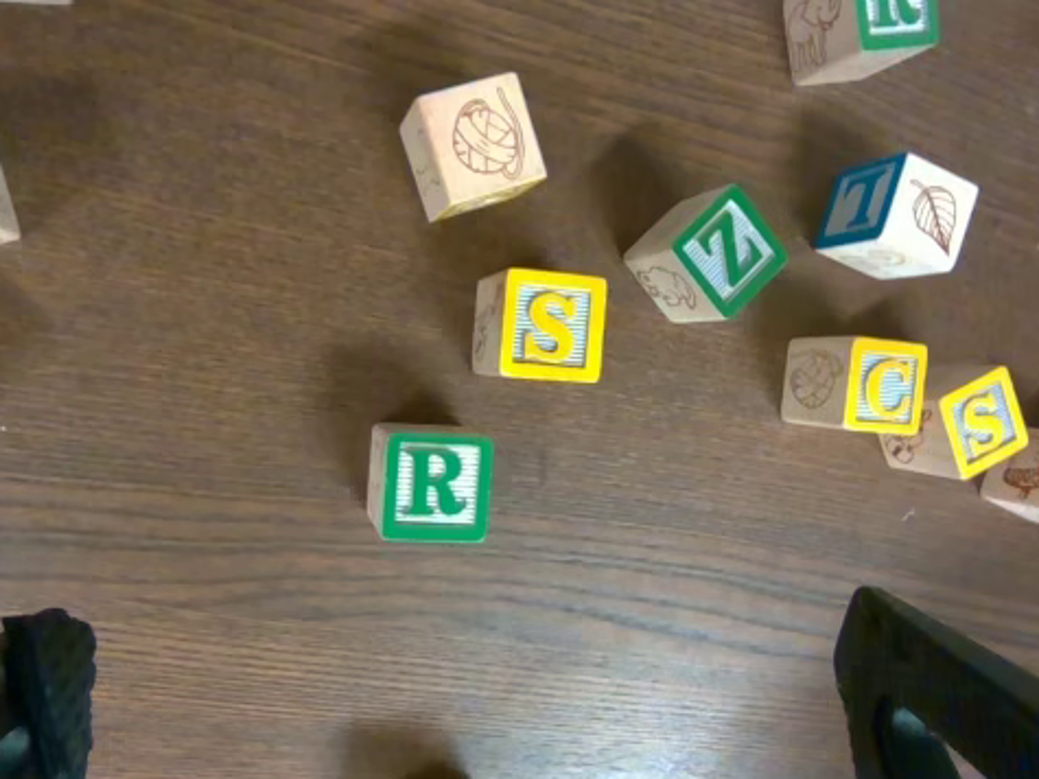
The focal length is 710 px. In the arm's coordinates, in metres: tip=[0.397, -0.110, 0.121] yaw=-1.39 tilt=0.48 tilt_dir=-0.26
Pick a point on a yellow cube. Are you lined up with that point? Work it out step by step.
Yellow cube: at (541, 307)
Where the gripper would land: (349, 492)
Error right in the picture ≈ 0.051 m
Error up in the picture ≈ 0.057 m
Picture right, in the arm's axes = (cos(yaw), sin(yaw)) = (cos(-1.39), sin(-1.39)) = (0.180, -0.984)
Picture up, in the arm's axes = (-sin(yaw), cos(yaw)) = (0.984, 0.180)
Move = error right × picture right + error up × picture up = 0.051 × (0.180, -0.984) + 0.057 × (0.984, 0.180) = (0.065, -0.040) m
New position = tip + move = (0.397, -0.110) + (0.065, -0.040) = (0.462, -0.150) m
Length of the move = √(0.065² + (-0.040)²) = 0.076 m
Lined up (within 0.02 m)? 0.076 ≥ 0.02, so no
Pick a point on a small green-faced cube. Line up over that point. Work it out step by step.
Small green-faced cube: at (429, 460)
Where the gripper would land: (349, 492)
Error right in the picture ≈ 0.020 m
Error up in the picture ≈ 0.014 m
Picture right, in the arm's axes = (cos(yaw), sin(yaw)) = (cos(-1.39), sin(-1.39)) = (0.180, -0.984)
Picture up, in the arm's axes = (-sin(yaw), cos(yaw)) = (0.984, 0.180)
Move = error right × picture right + error up × picture up = 0.020 × (0.180, -0.984) + 0.014 × (0.984, 0.180) = (0.017, -0.017) m
New position = tip + move = (0.397, -0.110) + (0.017, -0.017) = (0.414, -0.127) m
Length of the move = √(0.017² + (-0.017)²) = 0.024 m
Lined up before moving (within 0.02 m)? 0.024 ≥ 0.02, so no
